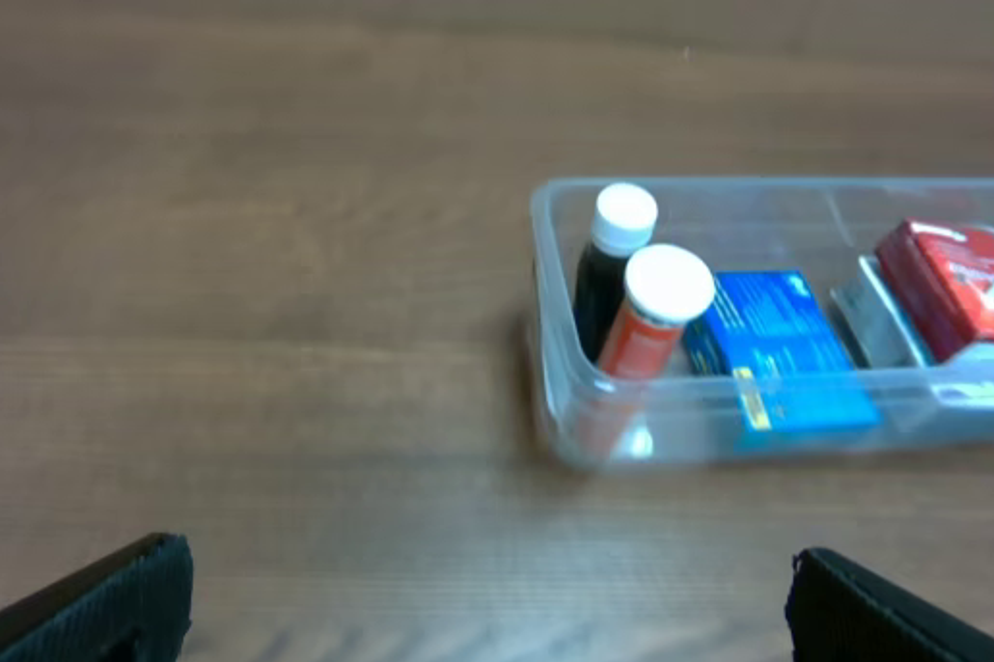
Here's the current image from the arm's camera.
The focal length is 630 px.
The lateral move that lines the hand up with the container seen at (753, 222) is 0.154 m right.
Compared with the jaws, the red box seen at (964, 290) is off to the right.
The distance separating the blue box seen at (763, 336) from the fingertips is 0.308 m.
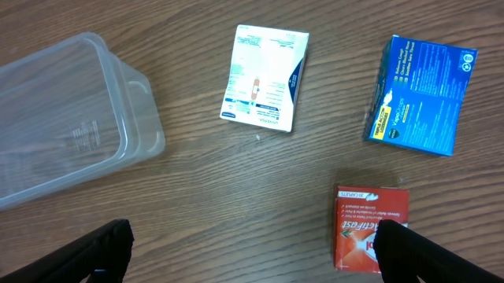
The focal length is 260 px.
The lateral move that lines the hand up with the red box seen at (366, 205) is 0.120 m right.
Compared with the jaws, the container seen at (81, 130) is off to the left.
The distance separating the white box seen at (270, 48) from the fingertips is 0.231 m.
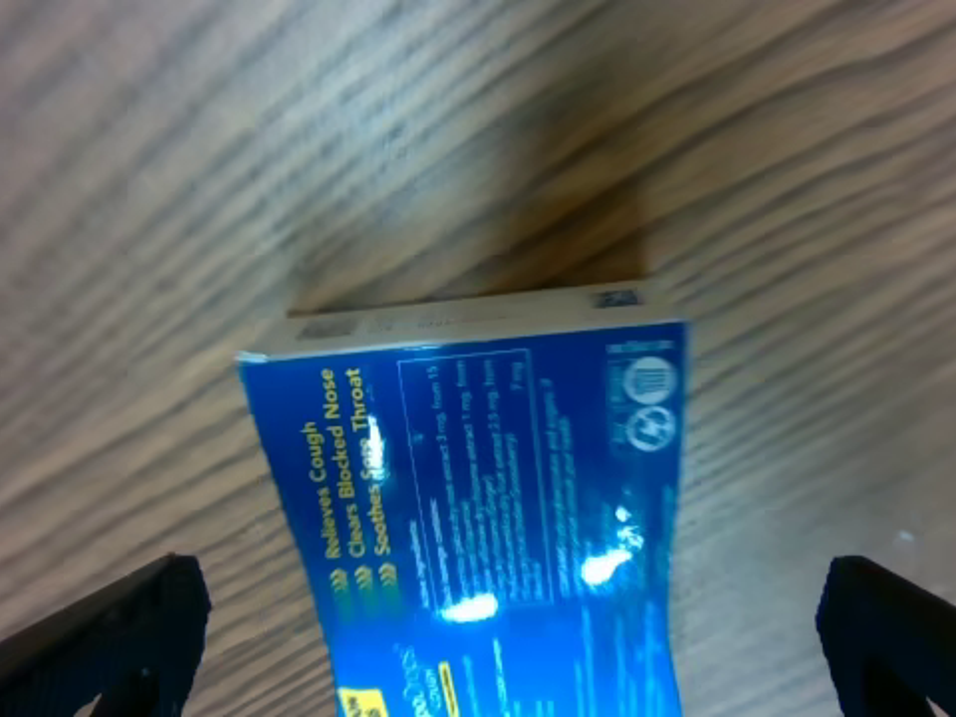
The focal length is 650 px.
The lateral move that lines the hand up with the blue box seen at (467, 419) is 0.007 m left.
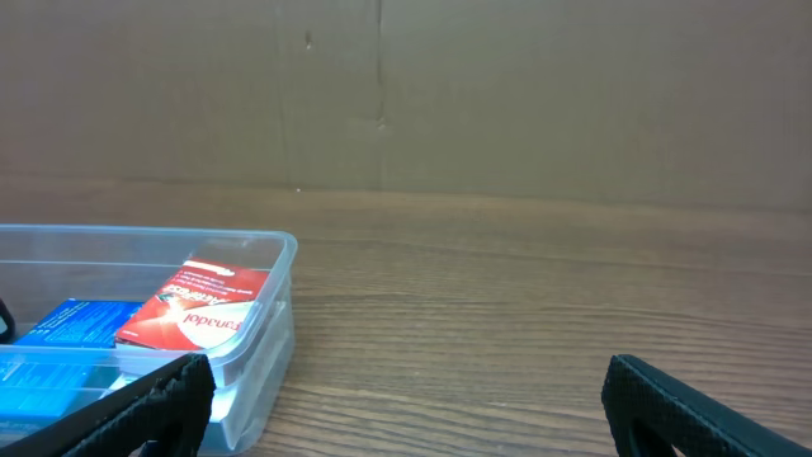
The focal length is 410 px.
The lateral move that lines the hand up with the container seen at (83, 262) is 0.272 m left.
